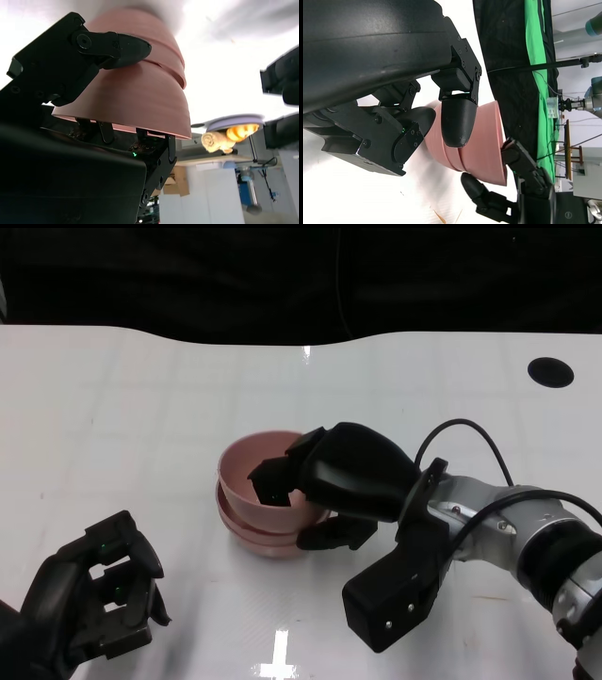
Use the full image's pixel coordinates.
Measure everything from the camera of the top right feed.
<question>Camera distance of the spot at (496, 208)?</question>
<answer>The depth is 9.6 in.</answer>
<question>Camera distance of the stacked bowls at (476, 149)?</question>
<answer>The depth is 9.1 in.</answer>
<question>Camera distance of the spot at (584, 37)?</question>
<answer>The depth is 63.1 in.</answer>
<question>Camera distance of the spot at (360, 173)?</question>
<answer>The depth is 8.1 in.</answer>
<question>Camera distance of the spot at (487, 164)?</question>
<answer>The depth is 8.8 in.</answer>
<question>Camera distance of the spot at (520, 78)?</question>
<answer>The depth is 33.2 in.</answer>
